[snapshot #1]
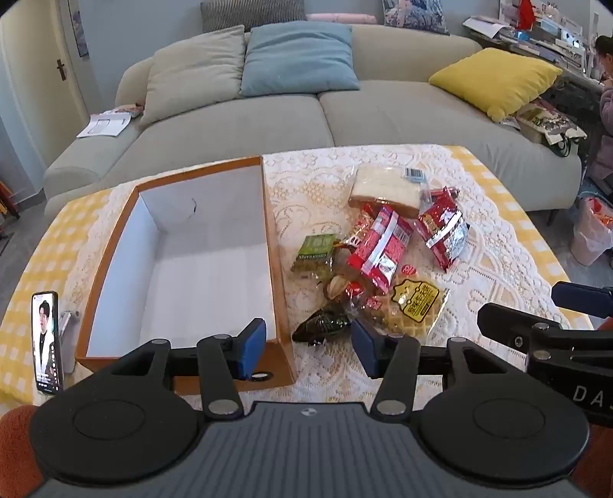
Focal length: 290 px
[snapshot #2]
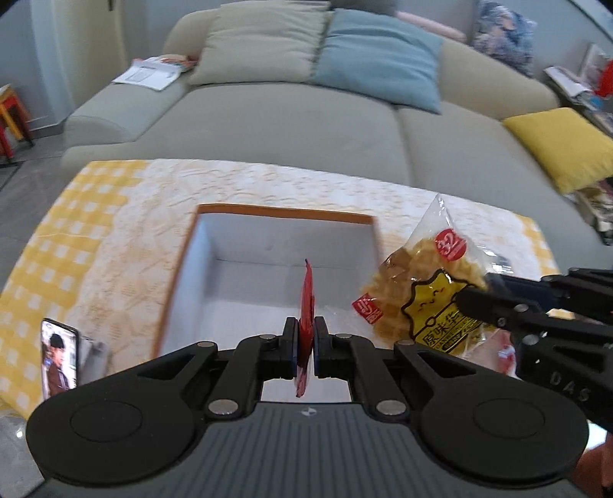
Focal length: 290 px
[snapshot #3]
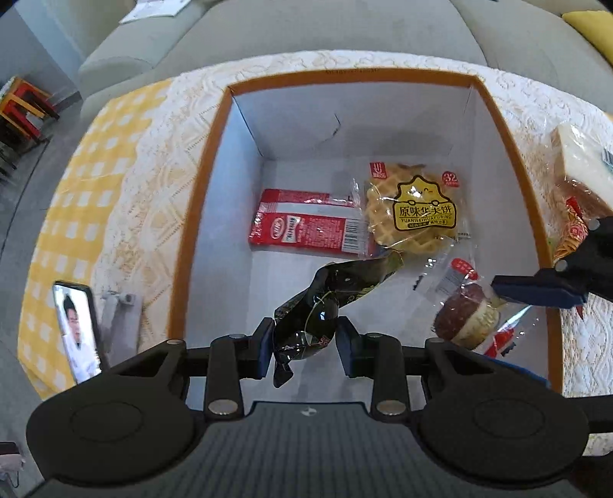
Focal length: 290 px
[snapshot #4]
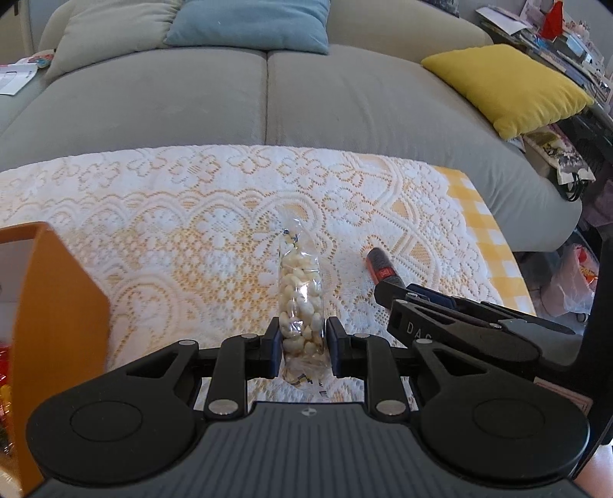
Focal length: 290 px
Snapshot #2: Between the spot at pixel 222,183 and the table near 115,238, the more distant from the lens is the spot at pixel 222,183.
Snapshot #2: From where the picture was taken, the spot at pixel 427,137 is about 69.8 centimetres away.
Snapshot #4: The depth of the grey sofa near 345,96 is 49.3 centimetres.
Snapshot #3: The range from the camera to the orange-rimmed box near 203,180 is 17.7 centimetres.
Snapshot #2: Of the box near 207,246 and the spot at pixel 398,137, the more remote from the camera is the spot at pixel 398,137.
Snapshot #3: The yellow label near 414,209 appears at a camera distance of 22.6 centimetres.
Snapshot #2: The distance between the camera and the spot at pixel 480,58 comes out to 84.2 centimetres.
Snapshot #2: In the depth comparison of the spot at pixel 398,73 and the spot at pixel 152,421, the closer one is the spot at pixel 152,421.
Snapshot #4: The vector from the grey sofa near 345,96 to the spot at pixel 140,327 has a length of 51.6 centimetres.
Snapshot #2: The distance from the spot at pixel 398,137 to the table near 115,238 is 70.6 centimetres.
